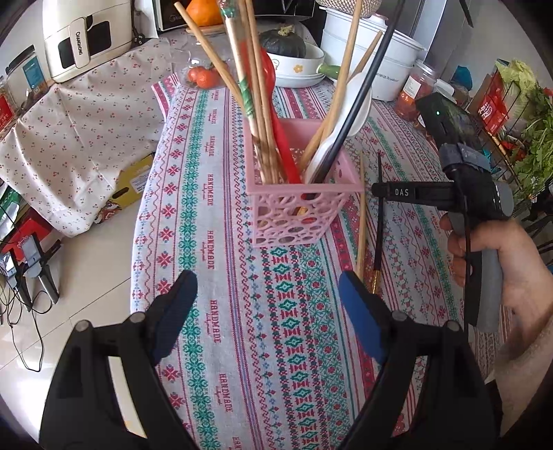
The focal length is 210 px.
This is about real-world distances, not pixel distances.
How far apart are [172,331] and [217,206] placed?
0.536 feet

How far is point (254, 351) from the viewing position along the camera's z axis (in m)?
0.159

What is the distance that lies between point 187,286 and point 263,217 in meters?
0.078

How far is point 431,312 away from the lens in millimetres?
178

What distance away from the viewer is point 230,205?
22.8cm

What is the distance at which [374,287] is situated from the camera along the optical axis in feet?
0.629

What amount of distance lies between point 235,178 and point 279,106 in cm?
17.0

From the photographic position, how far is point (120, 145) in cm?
44.4

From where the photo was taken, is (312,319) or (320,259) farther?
(320,259)

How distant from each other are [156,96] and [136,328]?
0.522 metres

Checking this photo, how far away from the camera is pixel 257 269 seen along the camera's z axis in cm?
19.8

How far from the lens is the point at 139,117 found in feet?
1.448

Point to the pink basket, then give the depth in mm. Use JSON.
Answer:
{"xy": [299, 211], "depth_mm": 157}

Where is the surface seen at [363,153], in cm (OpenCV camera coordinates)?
(14.6, -9.7, 29.0)

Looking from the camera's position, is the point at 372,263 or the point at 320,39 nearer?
the point at 372,263

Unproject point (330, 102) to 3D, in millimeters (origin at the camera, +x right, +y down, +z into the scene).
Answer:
(120, -219, 350)

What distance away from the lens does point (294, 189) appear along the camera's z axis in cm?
12.5

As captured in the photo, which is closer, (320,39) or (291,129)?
(291,129)
